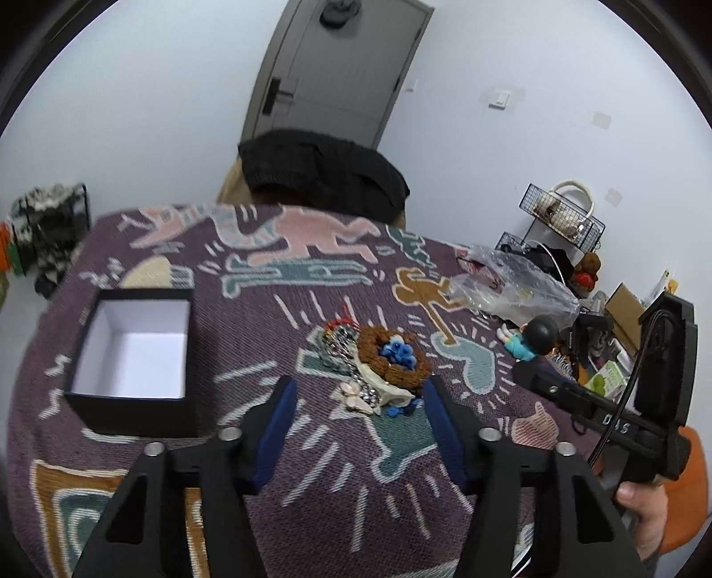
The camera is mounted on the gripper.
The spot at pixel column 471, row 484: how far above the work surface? It's 15.0 cm up.
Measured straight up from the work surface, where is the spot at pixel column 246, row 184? It's 1.8 cm up.
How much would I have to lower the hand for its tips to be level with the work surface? The tips are 11.3 cm up.
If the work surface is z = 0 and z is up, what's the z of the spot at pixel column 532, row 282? It's 8.5 cm up.
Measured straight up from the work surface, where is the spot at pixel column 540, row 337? It's 6.0 cm up.
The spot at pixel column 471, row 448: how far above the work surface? It's 15.1 cm up.
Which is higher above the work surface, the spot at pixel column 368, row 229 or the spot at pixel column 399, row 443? It's the spot at pixel column 368, row 229.
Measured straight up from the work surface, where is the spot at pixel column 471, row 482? Its height is 15.1 cm.
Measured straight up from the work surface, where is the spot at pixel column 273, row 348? It's 0.0 cm up.
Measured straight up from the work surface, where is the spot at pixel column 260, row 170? It's 5.7 cm up.
